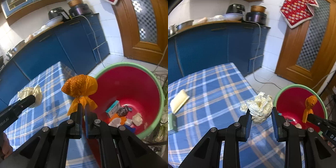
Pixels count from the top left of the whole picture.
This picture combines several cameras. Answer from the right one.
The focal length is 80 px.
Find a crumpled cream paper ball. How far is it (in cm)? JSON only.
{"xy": [260, 107], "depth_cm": 10.5}
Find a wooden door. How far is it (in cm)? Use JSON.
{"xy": [312, 45], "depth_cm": 83.7}
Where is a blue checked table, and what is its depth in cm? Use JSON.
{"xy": [212, 93], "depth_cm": 22.5}
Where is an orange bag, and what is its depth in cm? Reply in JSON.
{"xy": [311, 103], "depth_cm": 13.9}
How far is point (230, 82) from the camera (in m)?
0.274
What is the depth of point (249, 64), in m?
1.109
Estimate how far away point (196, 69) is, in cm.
45.4
